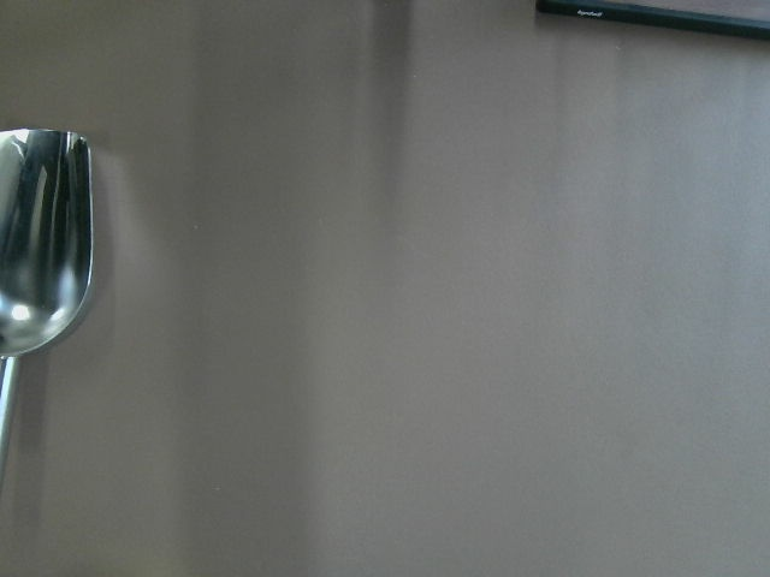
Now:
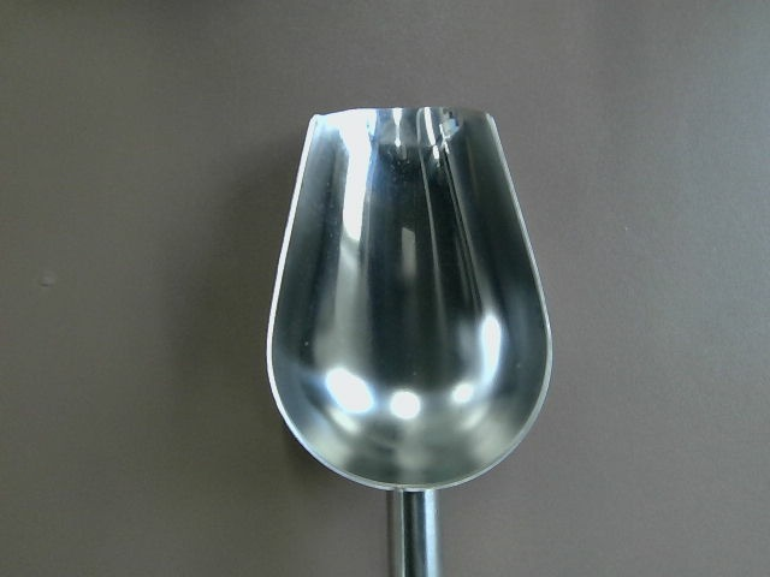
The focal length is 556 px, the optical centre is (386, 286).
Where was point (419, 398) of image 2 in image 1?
[28, 311]
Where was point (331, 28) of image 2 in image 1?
[26, 72]
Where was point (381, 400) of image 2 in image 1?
[7, 307]
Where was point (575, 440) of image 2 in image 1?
[147, 351]
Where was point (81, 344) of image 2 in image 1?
out of view
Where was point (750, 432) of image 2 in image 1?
[255, 361]
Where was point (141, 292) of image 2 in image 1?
out of view
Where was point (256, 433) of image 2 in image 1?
out of view
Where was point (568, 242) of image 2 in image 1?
[158, 229]
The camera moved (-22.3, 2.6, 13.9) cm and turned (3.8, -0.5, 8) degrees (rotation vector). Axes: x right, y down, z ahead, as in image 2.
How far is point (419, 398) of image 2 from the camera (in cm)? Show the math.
In image 1: (28, 311)
Lens distortion: small
Corrected for the turn = (28, 311) rotated by (-3.8, 0.5, -8) degrees = (41, 397)
Disparity in x = 41 - 419 = -378 px
Pixels from centre = 41 - 386 = -345 px
Depth = (focal length × move right - pixels from centre × move ahead) / disparity = (556 × (-22.3) - (-345) × 13.9) / (-378) = (-12398.8 - (-4795.5)) / (-378) = -7603.3 / (-378) = 20.1 cm
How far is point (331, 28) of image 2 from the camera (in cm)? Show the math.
In image 1: (26, 72)
Lens distortion: small
Corrected for the turn = (26, 72) rotated by (-3.8, 0.5, -8) degrees = (17, 164)
Disparity in x = 17 - 331 = -314 px
Pixels from centre = 17 - 386 = -369 px
Depth = (focal length × move right - pixels from centre × move ahead) / disparity = (556 × (-22.3) - (-369) × 13.9) / (-314) = (-12398.8 - (-5129.1)) / (-314) = -7269.7 / (-314) = 23.2 cm
